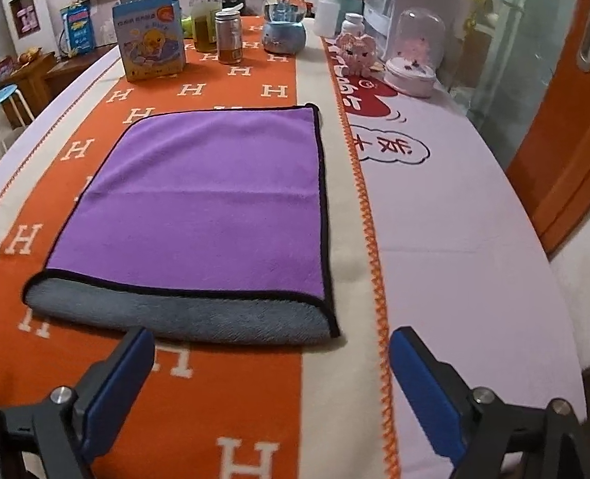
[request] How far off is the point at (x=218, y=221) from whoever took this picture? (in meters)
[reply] Approx. 0.312 m.
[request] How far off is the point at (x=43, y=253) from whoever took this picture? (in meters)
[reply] Approx. 0.274 m.
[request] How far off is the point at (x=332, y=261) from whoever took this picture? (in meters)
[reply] Approx. 0.297 m.
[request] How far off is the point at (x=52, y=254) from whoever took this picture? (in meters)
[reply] Approx. 0.269 m.
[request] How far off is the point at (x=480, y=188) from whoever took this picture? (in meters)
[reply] Approx. 0.389 m.
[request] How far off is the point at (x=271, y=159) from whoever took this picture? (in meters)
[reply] Approx. 0.373 m.
